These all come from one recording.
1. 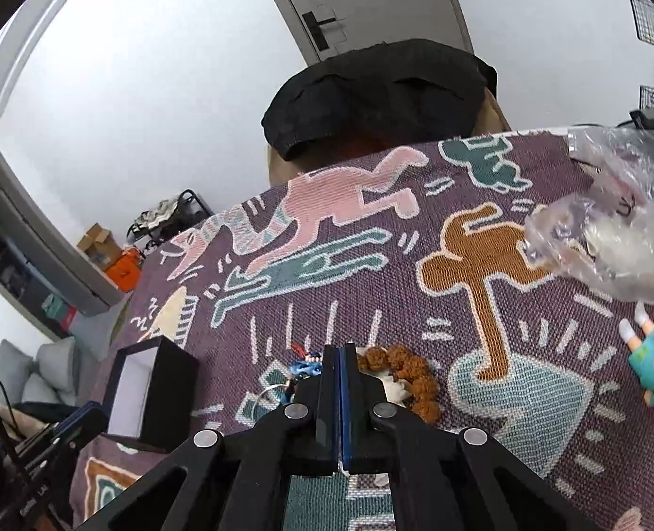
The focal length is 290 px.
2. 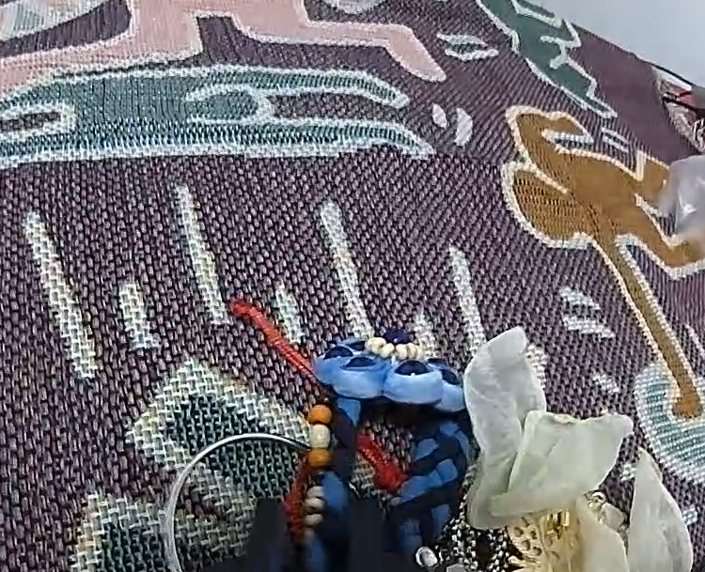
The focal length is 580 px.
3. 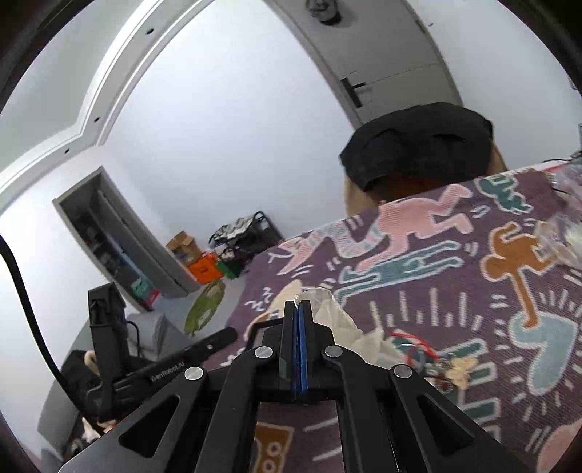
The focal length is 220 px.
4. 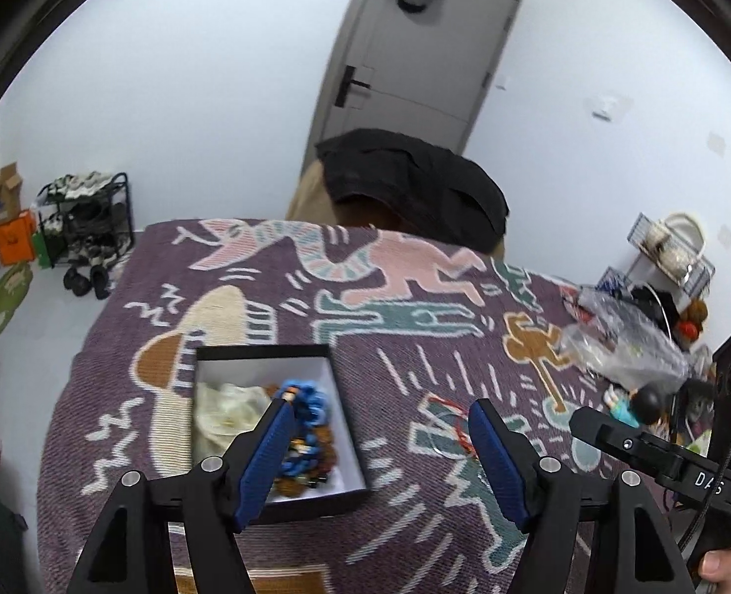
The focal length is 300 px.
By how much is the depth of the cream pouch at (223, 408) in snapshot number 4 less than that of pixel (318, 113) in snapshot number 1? 34.3cm
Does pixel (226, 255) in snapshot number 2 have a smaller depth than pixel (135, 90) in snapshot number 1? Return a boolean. true
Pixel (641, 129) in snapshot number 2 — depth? roughly 37.0cm
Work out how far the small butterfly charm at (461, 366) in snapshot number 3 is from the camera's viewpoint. roughly 16.7cm
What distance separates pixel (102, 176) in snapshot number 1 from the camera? roughly 162.1cm
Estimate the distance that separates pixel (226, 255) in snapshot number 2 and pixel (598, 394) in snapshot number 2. roughly 13.2cm
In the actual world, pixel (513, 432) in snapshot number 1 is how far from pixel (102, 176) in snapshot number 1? roughly 246.4cm
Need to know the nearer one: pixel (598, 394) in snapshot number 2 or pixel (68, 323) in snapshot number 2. pixel (68, 323) in snapshot number 2
